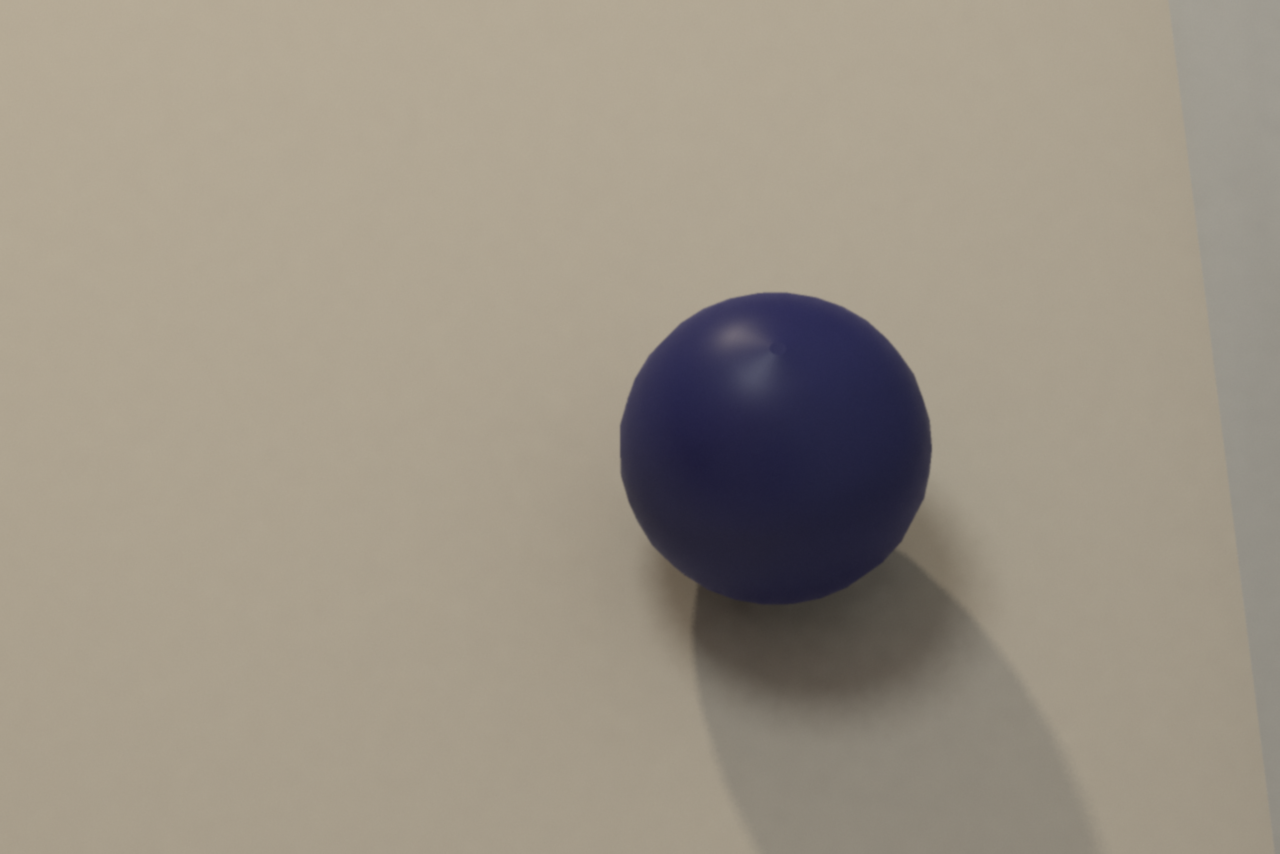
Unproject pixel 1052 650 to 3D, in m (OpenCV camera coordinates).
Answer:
(0.063, 0.034, 0.519)

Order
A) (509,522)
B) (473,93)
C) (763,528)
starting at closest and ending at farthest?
(763,528), (509,522), (473,93)

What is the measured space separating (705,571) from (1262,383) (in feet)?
0.289

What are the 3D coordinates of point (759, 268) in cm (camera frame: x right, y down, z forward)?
(2.0, -2.7, 56.8)

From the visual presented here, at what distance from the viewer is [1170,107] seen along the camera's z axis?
58.9 cm

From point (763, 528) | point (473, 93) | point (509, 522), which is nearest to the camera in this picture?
point (763, 528)

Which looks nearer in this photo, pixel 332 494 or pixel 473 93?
pixel 332 494

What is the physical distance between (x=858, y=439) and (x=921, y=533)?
45 millimetres

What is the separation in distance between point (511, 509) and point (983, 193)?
0.103m

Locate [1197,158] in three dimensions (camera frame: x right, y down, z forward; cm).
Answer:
(9.4, -4.5, 57.1)

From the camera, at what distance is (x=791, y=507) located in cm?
49.2

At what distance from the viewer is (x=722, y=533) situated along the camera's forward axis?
19.51 inches

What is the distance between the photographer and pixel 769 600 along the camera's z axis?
50.8cm

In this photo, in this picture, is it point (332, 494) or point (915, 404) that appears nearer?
point (915, 404)

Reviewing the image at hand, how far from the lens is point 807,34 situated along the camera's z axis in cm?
60.1

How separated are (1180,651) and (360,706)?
0.126 metres

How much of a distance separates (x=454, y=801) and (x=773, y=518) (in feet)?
0.212

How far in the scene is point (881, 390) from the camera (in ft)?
1.633

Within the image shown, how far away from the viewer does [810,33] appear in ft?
1.974

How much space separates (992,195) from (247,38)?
0.447 ft

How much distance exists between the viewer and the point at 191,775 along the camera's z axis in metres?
0.507

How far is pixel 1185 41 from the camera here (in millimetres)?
585

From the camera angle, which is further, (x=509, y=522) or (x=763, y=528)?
(x=509, y=522)
